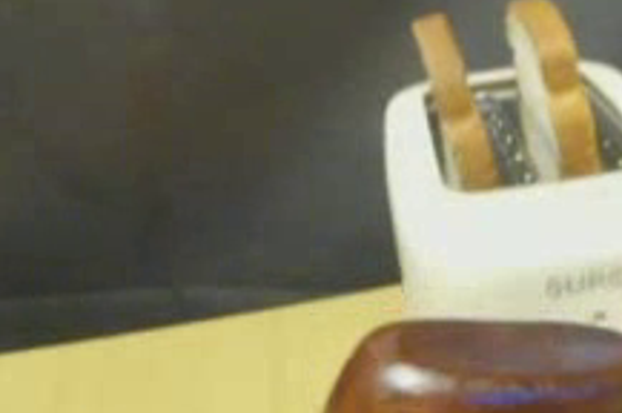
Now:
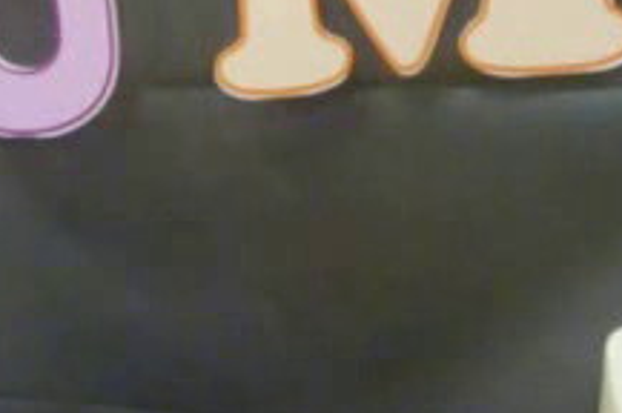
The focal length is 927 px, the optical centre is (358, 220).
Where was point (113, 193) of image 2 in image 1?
out of view
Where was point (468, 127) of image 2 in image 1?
out of view
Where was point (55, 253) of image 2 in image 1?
out of view
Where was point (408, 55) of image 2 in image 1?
out of view
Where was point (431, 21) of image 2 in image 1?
out of view
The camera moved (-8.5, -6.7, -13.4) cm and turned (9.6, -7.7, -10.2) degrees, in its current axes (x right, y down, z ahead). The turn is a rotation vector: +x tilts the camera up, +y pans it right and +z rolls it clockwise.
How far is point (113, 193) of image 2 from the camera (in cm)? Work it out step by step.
Match in image 1: out of view, so can't triangulate
Depth: about 85.5 cm
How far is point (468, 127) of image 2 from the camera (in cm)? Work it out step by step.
Match in image 1: out of view, so can't triangulate
Depth: about 78.2 cm
